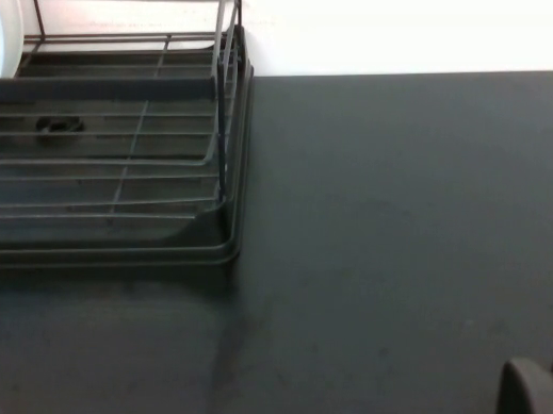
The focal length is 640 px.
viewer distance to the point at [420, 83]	606 millimetres
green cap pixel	no green cap in this image
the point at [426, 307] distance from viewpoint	393 millimetres
